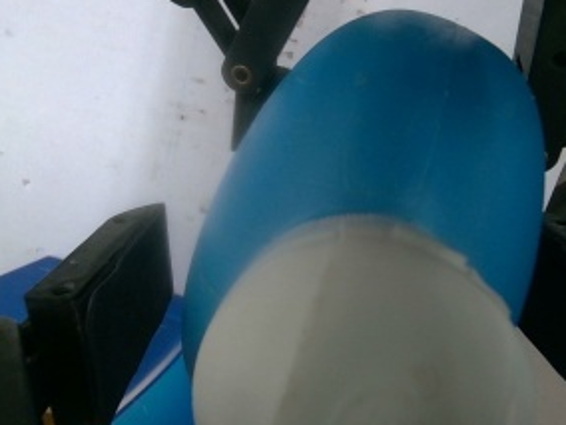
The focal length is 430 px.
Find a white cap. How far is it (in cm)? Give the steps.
Position in the image: (363, 346)
Edges: (208, 327), (513, 327)
Apparent size = 513 − 208 = 305 px
Actual size ≈ 4.1 cm
Depth = focal length × actual size / apparent size = 430 × 4.1 / 305 = 5.8 cm
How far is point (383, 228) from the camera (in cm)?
5.9
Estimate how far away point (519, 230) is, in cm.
6.9
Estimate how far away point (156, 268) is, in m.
0.101
